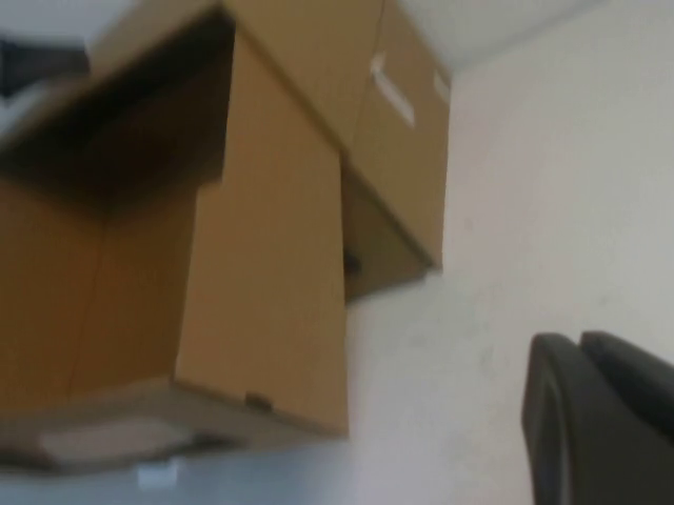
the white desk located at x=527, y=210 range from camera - 19.6 inches
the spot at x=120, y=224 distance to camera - 22.1 inches
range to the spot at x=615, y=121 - 19.9 inches
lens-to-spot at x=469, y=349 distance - 17.3 inches
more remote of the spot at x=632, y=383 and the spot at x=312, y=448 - The spot at x=312, y=448
